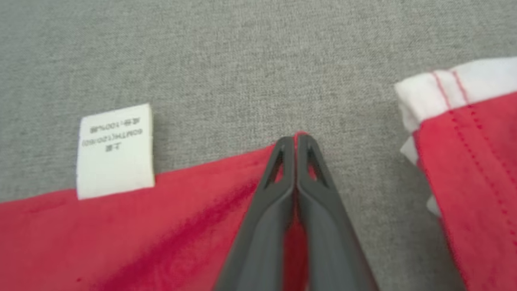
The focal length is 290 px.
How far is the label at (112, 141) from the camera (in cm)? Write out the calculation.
Physical size ≈ 3.2 cm
Edges: (107, 111), (121, 192)
Size in pixels = √((121 - 107)² + (192 - 111)²) = 82 px
Distance = focal length × physical size / size in pixels = 290 × 3.2 / 82 = 11.3 cm
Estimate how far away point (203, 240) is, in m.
0.097
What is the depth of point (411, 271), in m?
0.091
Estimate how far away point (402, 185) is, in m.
0.103
